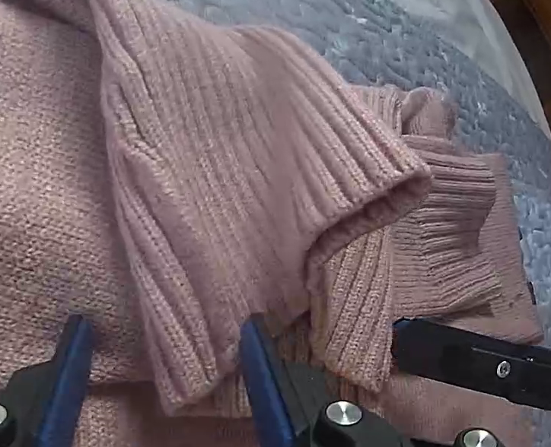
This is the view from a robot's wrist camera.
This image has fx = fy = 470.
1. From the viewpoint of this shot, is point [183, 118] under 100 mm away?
Nope.
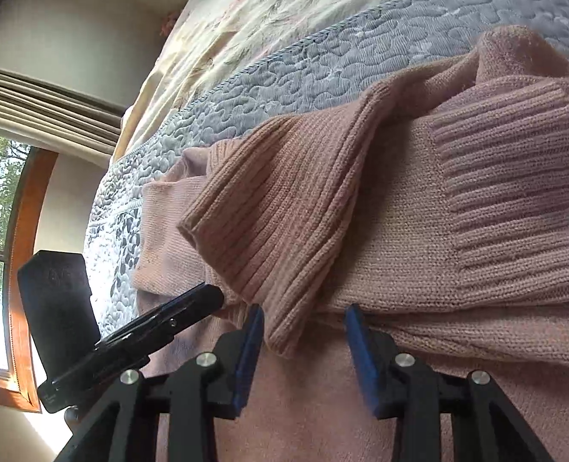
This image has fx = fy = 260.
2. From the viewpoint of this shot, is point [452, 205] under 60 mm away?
Nope.
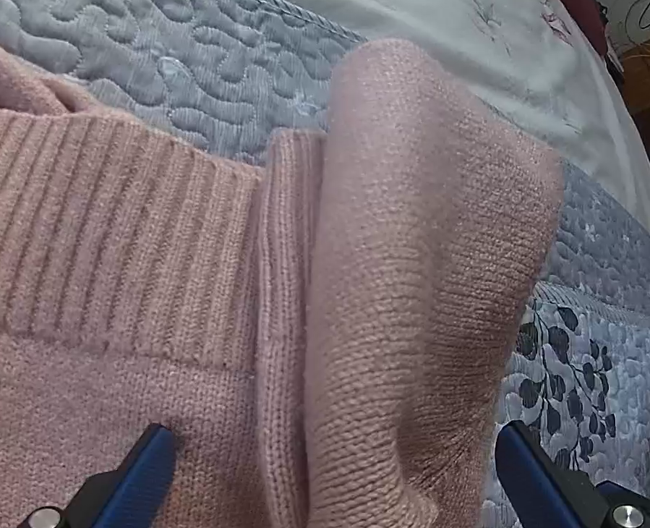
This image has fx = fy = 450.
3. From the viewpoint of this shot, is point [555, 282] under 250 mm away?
Nope.
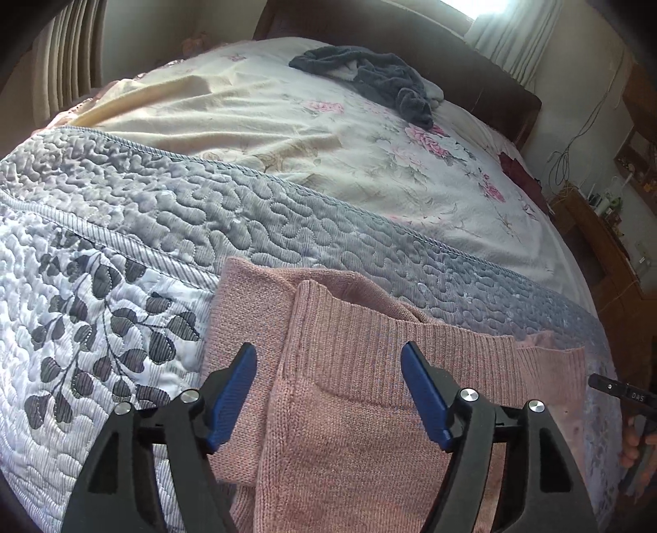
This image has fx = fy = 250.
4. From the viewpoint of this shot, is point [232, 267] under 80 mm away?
Nope.
